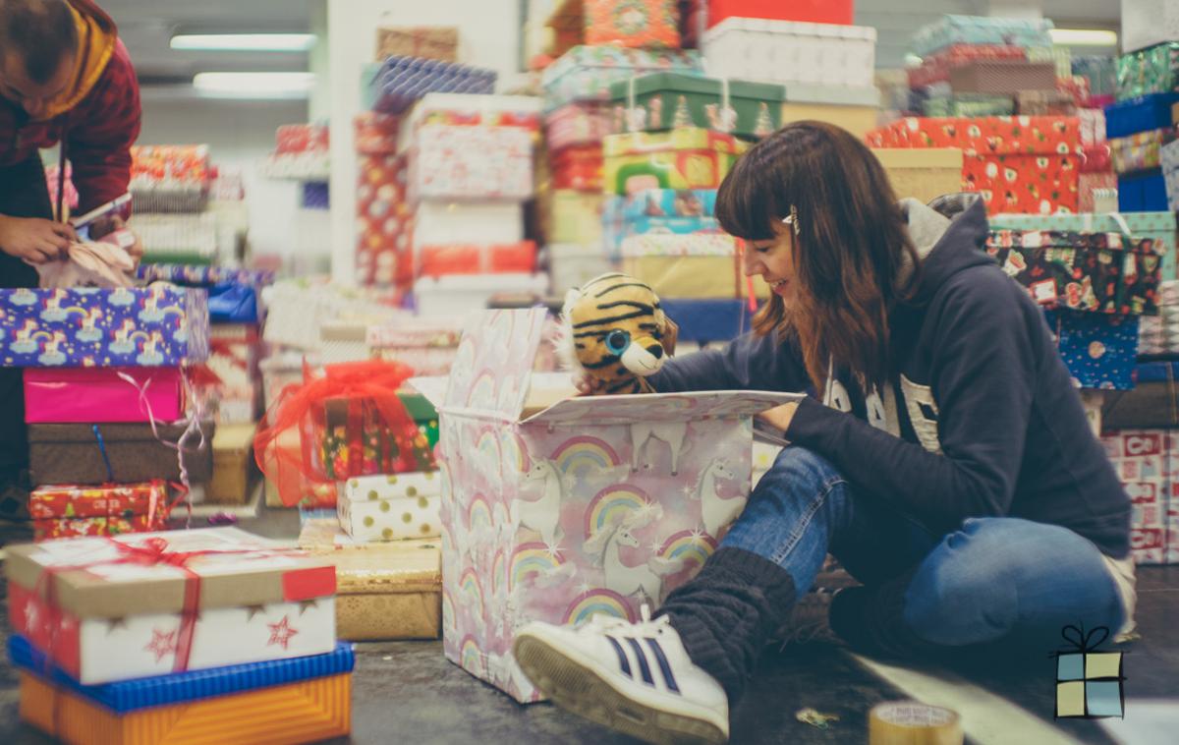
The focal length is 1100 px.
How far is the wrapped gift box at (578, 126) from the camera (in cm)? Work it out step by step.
Edge pixels: (544, 131), (613, 119)
Physical size ~ 22.6 cm
Size in the image = sqrt((613 - 544)**2 + (131 - 119)**2) = 70 px
Distance from the camera = focal length * physical size / size in the image = 1100 * 22.6 / 70 = 355.1 cm
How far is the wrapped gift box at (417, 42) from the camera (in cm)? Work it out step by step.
Edge pixels: (375, 41), (459, 45)
Physical size ~ 32.6 cm
Size in the image = sqrt((459 - 375)**2 + (45 - 41)**2) = 84 px
Distance from the camera = focal length * physical size / size in the image = 1100 * 32.6 / 84 = 426.9 cm
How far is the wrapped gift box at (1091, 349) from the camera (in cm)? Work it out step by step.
Edge pixels: (1045, 319), (1139, 319)
Physical size ~ 19.7 cm
Size in the image = 1139 - 1045 = 94 px
Distance from the camera = focal length * physical size / size in the image = 1100 * 19.7 / 94 = 230.5 cm
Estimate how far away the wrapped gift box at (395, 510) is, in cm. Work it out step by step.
Edge pixels: (337, 510), (441, 503)
Physical size ~ 20.0 cm
Size in the image = sqrt((441 - 337)**2 + (510 - 503)**2) = 104 px
Distance from the camera = focal length * physical size / size in the image = 1100 * 20.0 / 104 = 211.5 cm
